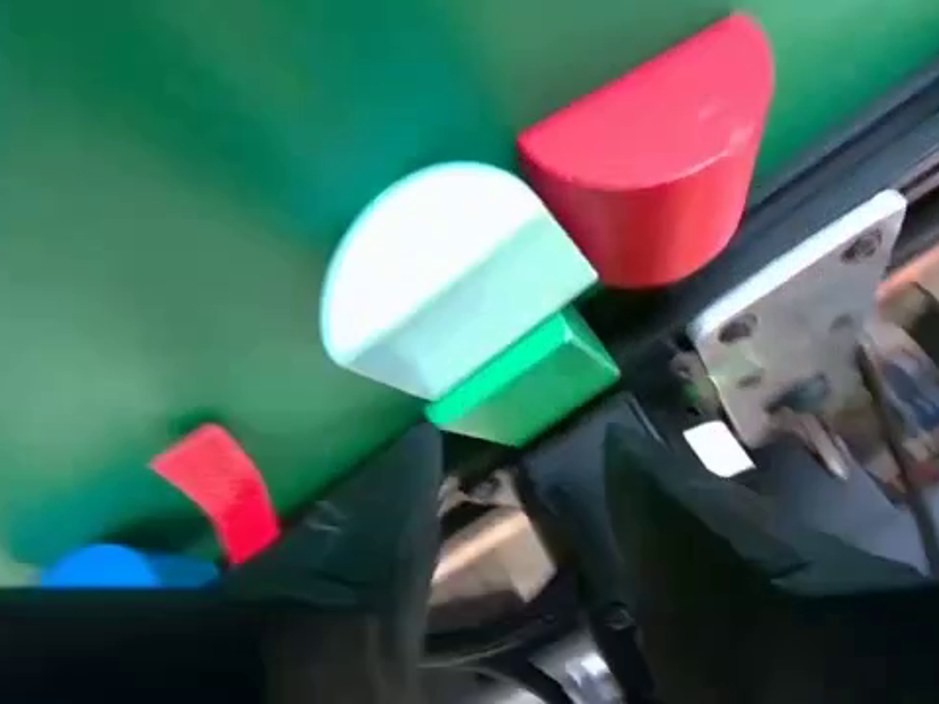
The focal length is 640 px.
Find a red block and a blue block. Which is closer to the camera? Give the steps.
Red block: at (660, 149), depth: about 9.7 cm
Blue block: at (114, 570), depth: about 14.0 cm
Comparison: 9.7 < 14.0
Answer: red block
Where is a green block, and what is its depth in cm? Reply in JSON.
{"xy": [531, 384], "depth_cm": 13.1}
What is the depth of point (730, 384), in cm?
16.0
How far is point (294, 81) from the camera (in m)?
0.08
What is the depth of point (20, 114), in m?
0.07
